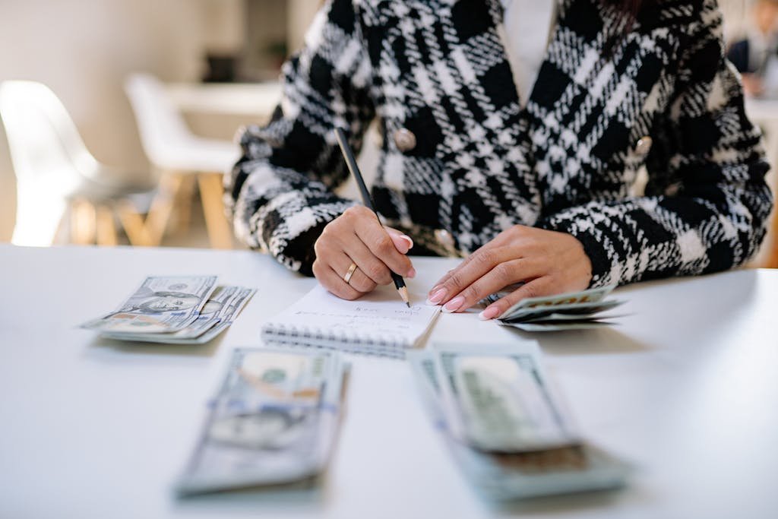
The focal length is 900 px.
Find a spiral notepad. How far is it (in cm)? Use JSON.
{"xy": [354, 322], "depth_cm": 65.3}
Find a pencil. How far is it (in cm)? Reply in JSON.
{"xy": [368, 202], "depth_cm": 77.2}
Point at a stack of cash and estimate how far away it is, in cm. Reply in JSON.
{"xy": [509, 422], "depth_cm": 50.2}
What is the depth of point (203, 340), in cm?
61.5
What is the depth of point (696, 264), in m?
0.789
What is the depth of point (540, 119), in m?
0.864
